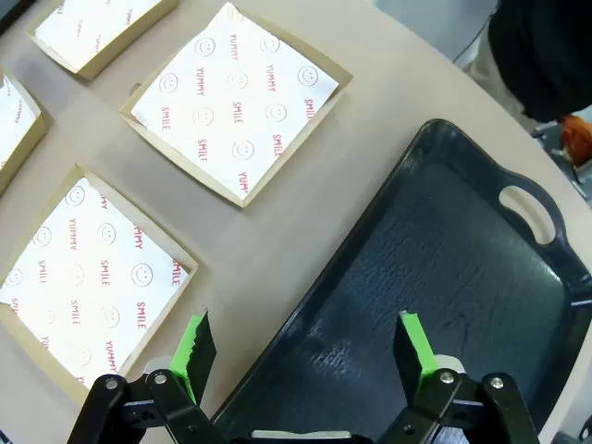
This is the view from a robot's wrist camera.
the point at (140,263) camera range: 23.9 centimeters.
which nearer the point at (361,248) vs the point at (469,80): The point at (361,248).
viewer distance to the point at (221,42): 25.1 centimeters.
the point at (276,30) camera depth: 26.0 centimeters.
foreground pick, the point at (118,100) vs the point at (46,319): The point at (46,319).
